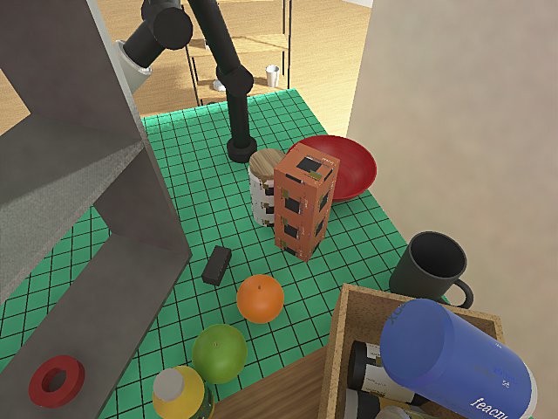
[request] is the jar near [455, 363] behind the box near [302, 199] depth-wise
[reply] No
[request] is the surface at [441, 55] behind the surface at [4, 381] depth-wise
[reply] Yes
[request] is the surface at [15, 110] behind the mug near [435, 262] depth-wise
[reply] Yes
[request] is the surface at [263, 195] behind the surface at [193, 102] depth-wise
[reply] No
